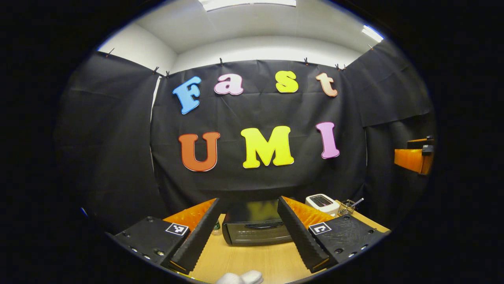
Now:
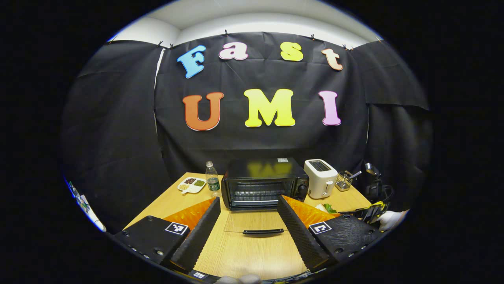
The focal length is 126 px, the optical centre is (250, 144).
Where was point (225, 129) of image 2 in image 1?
[222, 171]
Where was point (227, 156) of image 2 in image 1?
[227, 196]
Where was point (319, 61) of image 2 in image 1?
[314, 89]
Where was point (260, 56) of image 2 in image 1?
[255, 89]
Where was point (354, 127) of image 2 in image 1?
[353, 155]
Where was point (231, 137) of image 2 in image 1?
[229, 178]
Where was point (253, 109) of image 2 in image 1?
[251, 149]
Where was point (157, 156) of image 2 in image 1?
[154, 192]
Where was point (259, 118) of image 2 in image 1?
[257, 159]
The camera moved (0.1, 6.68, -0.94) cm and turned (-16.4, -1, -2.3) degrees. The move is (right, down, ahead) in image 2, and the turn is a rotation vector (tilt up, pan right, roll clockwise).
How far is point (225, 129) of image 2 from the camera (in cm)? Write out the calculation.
Same point in image 1: (222, 171)
Lens distortion: small
With the camera's turn undone = (222, 171) rotated by (16.4, 1, 2.3) degrees = (224, 133)
Parallax in y = 133 - 129 = 4 px, too small to triangulate
Depth by eye ≈ 82.2 cm
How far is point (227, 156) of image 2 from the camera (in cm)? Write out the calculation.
Same point in image 1: (227, 196)
Lens distortion: too large to triangulate
Depth by eye ≈ 84.2 cm
